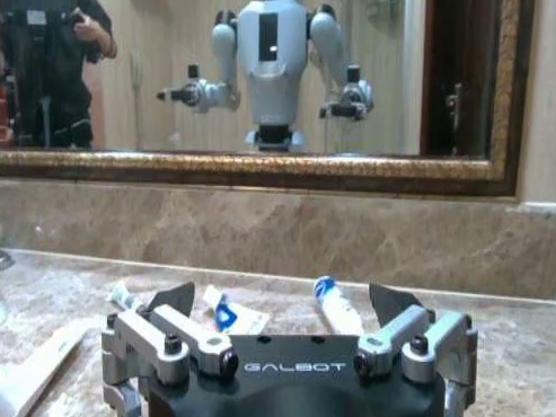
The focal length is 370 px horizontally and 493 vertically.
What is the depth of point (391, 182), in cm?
61.9
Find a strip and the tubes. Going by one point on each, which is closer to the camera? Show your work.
Strip: pixel (23, 381), depth ≈ 42.8 cm
Tubes: pixel (334, 307), depth ≈ 54.1 cm
Depths: 42.8 < 54.1
Closer: strip
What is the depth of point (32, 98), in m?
1.65
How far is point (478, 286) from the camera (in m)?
0.60
